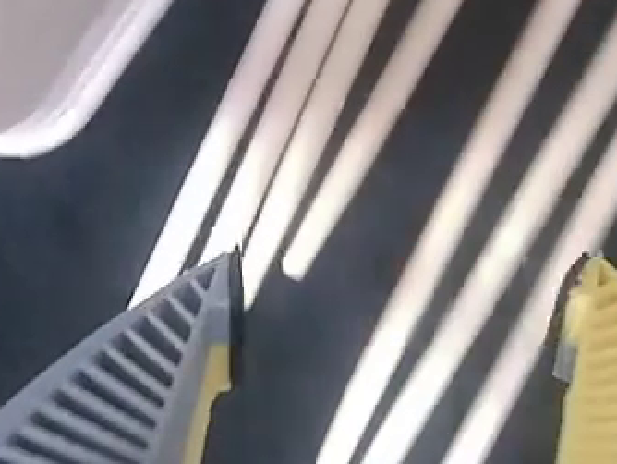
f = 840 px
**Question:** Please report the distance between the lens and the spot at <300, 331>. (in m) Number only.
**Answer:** 0.154

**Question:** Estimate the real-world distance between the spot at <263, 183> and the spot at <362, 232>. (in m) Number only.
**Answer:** 0.020

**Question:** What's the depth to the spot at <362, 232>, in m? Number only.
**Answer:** 0.149

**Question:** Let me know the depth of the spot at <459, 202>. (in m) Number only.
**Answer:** 0.146

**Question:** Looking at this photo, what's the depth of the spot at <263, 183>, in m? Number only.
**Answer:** 0.150

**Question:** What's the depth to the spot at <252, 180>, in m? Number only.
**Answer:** 0.150

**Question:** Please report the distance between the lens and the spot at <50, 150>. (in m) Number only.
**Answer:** 0.155

